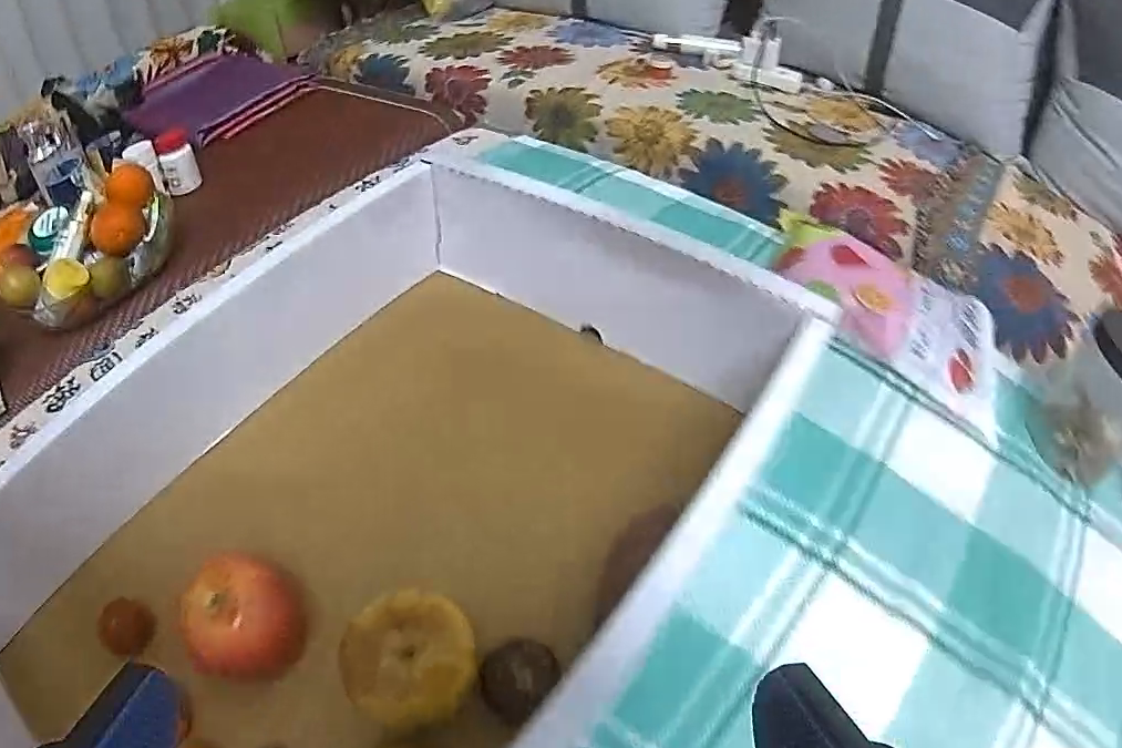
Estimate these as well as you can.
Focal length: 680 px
Comparing how far the green checked cloth and the yellow ridged fruit are from the camera, the nearer is the yellow ridged fruit.
